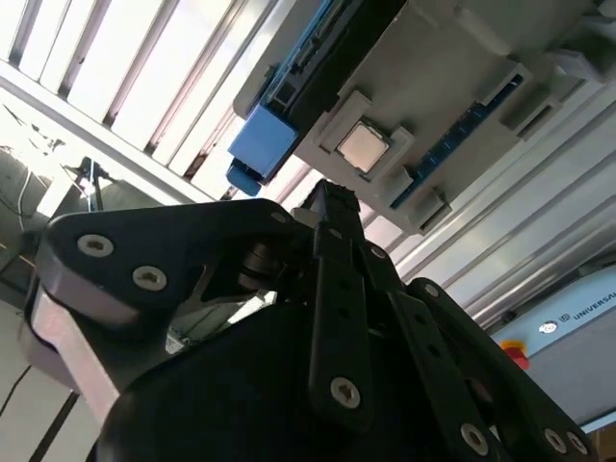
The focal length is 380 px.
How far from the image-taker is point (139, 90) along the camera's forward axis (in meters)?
0.315

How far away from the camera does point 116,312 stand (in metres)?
0.068

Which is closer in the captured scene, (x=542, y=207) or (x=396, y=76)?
(x=396, y=76)

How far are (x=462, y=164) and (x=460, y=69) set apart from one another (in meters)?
0.079

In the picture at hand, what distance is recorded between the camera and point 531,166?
33.7cm

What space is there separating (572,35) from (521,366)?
1.005 feet

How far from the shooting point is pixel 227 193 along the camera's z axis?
0.366 metres

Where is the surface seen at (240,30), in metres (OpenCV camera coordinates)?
(-0.050, -0.151, 0.289)

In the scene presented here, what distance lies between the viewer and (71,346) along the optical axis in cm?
7.0

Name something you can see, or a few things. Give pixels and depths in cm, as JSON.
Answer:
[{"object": "disk", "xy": [261, 145], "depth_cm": 16.8}, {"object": "holder", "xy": [463, 78], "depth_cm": 29.1}, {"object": "square silver chip", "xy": [361, 145], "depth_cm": 31.4}]

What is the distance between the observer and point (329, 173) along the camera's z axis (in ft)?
1.105

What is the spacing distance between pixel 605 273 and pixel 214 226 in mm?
406

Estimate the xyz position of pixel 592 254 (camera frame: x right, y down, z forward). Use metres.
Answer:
(0.292, 0.026, 0.385)

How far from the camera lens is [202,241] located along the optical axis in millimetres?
91

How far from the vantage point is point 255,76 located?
29.9 centimetres

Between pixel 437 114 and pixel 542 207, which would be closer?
pixel 437 114

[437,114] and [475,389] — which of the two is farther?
[437,114]

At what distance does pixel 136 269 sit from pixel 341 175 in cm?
27.5
